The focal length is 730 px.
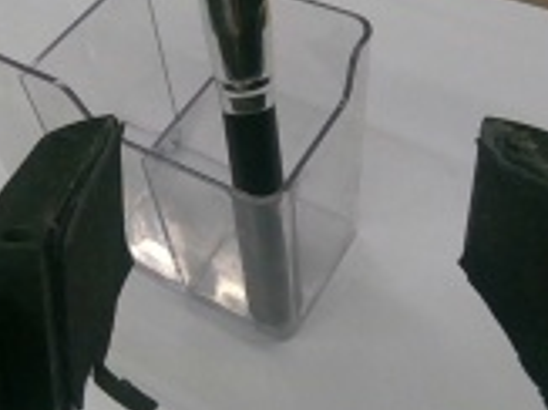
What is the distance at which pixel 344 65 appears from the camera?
223mm

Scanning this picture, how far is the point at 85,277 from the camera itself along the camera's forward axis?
83 millimetres

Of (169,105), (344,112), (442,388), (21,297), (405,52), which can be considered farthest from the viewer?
(405,52)

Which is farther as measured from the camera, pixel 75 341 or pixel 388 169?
pixel 388 169

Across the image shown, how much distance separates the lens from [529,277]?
90 mm

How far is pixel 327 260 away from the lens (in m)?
0.260

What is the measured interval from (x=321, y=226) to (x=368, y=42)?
2.45 inches

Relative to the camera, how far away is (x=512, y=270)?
0.095 meters

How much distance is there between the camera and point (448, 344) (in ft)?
0.842

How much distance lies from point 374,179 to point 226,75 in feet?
0.346

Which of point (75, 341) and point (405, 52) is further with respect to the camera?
point (405, 52)

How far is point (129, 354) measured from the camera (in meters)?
0.260

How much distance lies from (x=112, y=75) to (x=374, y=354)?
0.132 m

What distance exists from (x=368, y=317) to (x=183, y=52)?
0.380 feet

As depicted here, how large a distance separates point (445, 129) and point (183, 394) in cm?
15.4

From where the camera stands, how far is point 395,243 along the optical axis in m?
0.281

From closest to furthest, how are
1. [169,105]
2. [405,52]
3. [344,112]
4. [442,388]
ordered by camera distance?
[344,112], [442,388], [169,105], [405,52]

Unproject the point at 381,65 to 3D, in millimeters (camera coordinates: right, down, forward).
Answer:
(49, -64, 335)

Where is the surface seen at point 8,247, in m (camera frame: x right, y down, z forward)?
(-0.026, 0.004, 0.071)

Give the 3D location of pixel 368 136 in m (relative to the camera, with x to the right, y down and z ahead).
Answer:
(0.040, -0.030, 0.311)

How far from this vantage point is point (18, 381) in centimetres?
7.6

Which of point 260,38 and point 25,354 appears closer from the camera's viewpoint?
point 25,354
